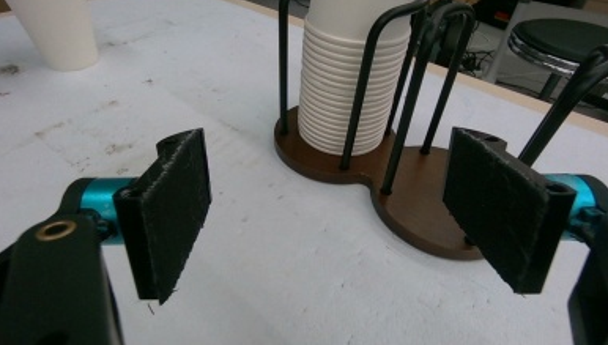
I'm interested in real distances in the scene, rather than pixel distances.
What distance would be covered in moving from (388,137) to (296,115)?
0.274ft

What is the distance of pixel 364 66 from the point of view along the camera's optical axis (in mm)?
209

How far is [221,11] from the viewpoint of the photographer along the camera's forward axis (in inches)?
21.37

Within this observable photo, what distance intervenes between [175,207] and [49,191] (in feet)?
0.714

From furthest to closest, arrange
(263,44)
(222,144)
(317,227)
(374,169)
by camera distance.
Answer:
(263,44), (222,144), (374,169), (317,227)

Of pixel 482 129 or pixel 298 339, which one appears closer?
pixel 298 339

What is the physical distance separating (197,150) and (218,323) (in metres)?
0.117

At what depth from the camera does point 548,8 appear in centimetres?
141.0

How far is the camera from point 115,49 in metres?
0.420

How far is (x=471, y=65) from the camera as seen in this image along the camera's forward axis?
1.839m

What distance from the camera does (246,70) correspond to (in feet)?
1.311

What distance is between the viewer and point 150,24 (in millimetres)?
487

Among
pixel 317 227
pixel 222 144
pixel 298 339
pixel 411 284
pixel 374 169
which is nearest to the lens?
pixel 298 339

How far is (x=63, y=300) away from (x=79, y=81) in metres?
0.387

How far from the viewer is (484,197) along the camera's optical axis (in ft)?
0.309

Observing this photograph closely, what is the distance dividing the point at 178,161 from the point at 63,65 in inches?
14.90

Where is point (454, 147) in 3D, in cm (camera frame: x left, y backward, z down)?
(-4.9, -11.1, -0.8)

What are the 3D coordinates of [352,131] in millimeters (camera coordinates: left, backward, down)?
(-34, -241, -29)

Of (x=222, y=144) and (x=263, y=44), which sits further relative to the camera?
(x=263, y=44)

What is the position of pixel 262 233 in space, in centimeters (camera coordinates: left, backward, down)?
(2.8, -23.0, 4.1)

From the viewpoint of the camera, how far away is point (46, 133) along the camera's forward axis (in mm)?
293

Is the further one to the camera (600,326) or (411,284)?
(411,284)

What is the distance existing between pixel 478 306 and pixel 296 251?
11.2cm
